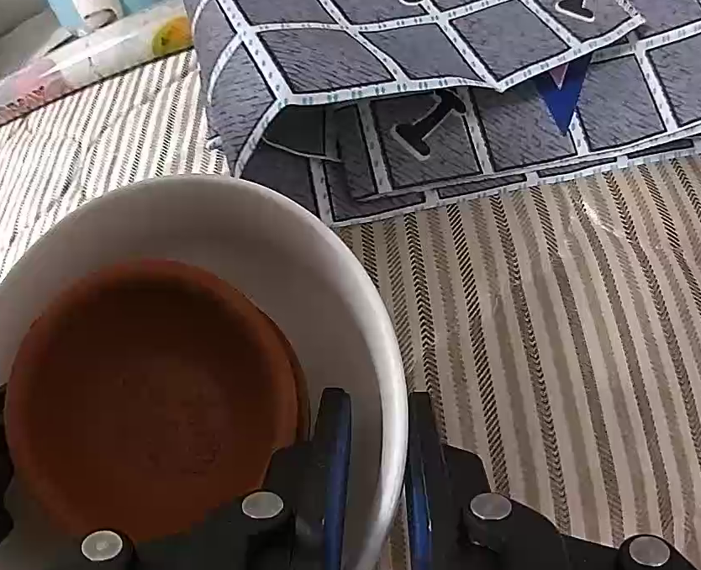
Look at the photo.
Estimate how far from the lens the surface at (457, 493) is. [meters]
It's roughly 0.082 meters from the lens.
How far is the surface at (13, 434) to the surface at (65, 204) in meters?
About 0.167 meters apart.
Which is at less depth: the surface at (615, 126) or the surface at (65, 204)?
The surface at (615, 126) is the nearer one.
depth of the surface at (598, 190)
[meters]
It's about 0.175 meters away.
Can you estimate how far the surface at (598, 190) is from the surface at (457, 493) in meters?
Estimated: 0.138 meters.
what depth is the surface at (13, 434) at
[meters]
Roughly 0.101 meters.
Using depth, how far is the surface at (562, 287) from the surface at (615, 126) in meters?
0.072 meters or so.
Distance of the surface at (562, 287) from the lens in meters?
I'd estimate 0.162 meters.
